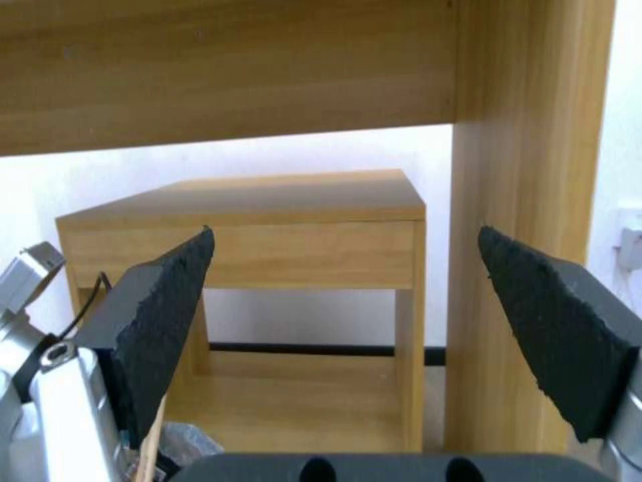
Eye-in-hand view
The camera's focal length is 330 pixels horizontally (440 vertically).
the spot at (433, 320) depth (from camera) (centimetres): 100.6
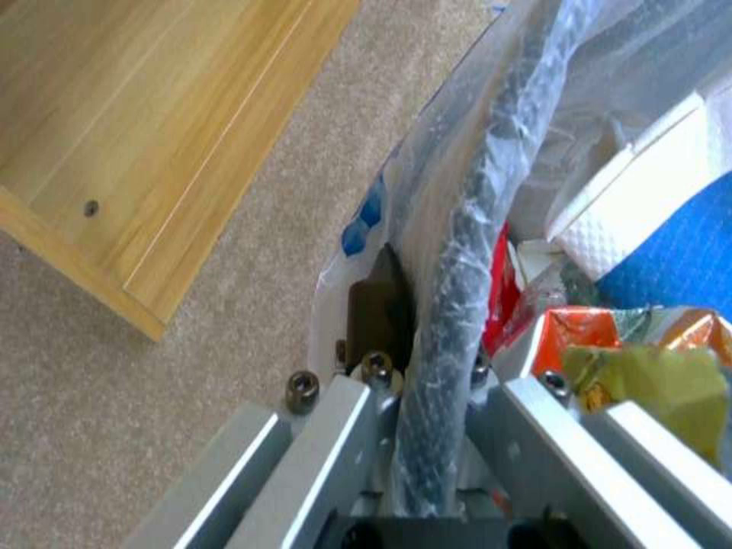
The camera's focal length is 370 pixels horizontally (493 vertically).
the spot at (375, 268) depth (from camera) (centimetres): 12.9
